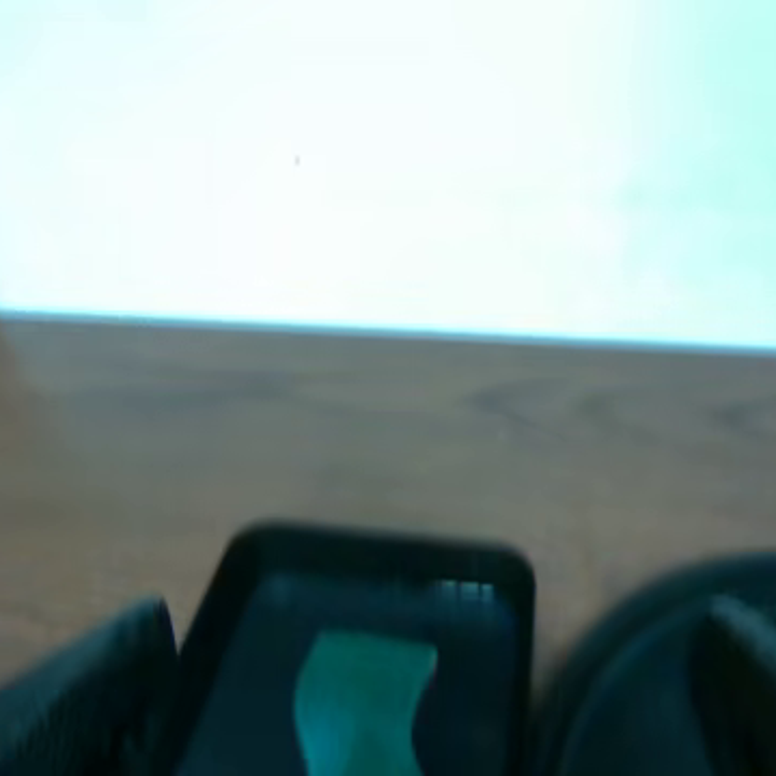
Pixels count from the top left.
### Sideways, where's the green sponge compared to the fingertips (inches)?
Estimate: 1.4 inches to the left.

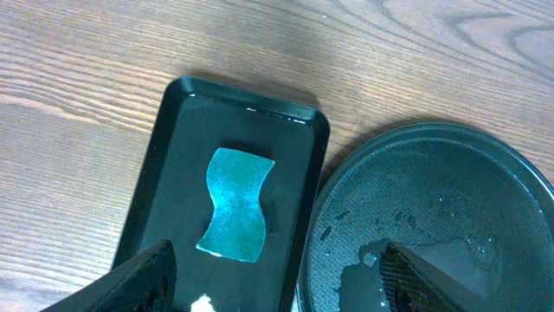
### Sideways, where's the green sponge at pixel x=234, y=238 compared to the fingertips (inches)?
Estimate: 1.9 inches to the left.

